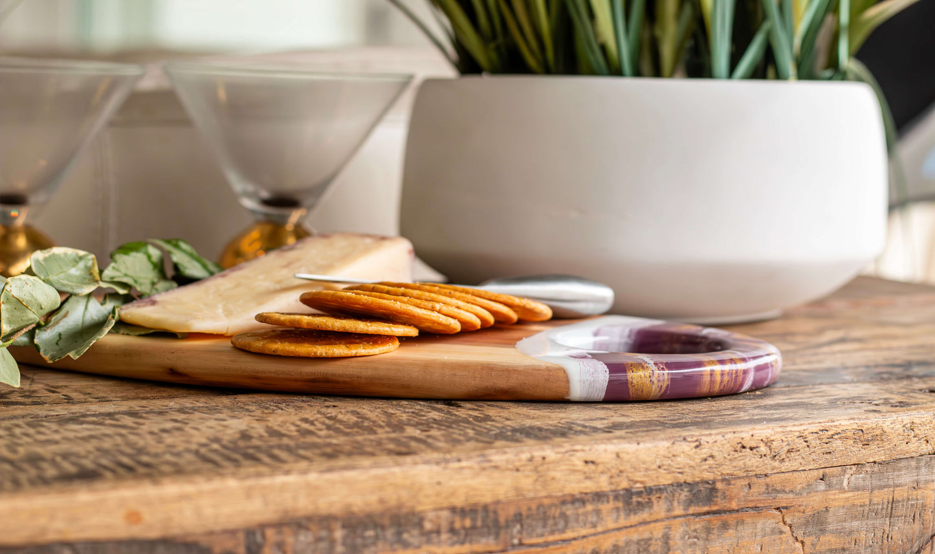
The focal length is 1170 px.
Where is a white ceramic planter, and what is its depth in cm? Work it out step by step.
Position in the image: (651, 188)
Edges: (405, 173), (884, 199)
Size in the image = √((884 - 405)² + (199 - 173)²) = 480 px
Actual size ≈ 20.0 cm
Distance from the camera = focal length × actual size / size in the image = 1170 × 20.0 / 480 = 48.8 cm
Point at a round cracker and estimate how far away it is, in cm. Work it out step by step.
Position in the image: (313, 343)
Edges: (231, 340), (397, 345)
Size in the image = √((397 - 231)² + (345 - 340)²) = 166 px
Actual size ≈ 5.6 cm
Distance from the camera = focal length × actual size / size in the image = 1170 × 5.6 / 166 = 39.5 cm
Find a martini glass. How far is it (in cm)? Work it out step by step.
Position in the image: (279, 136)
Edges: (225, 176), (409, 75)
Size in the image = √((409 - 225)² + (176 - 75)²) = 210 px
Actual size ≈ 9.5 cm
Distance from the camera = focal length × actual size / size in the image = 1170 × 9.5 / 210 = 52.9 cm
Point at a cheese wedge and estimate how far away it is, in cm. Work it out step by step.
Position in the image: (271, 283)
Edges: (123, 320), (409, 244)
Size in the image = √((409 - 123)² + (320 - 244)²) = 296 px
Actual size ≈ 11.2 cm
Distance from the camera = focal length × actual size / size in the image = 1170 × 11.2 / 296 = 44.3 cm
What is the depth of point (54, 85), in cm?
48.6
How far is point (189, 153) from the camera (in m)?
0.672
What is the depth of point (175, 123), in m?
0.670
